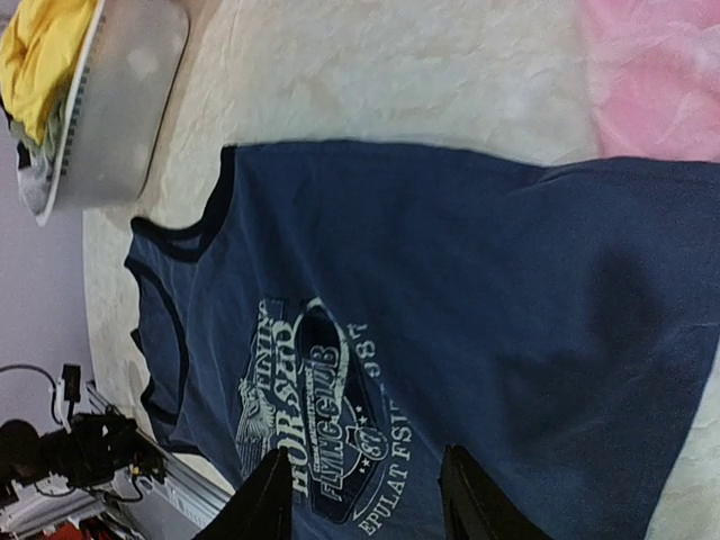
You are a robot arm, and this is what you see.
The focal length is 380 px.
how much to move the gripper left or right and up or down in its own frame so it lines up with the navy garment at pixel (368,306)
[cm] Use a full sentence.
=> Move the gripper 0.5 cm to the right and 7.0 cm down.
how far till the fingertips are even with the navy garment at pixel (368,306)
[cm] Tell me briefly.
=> Around 20.5 cm to go.
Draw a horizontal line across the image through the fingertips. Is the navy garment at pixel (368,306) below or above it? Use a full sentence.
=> In the image, the navy garment at pixel (368,306) is above the fingertips.
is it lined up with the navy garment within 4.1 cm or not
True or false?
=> false
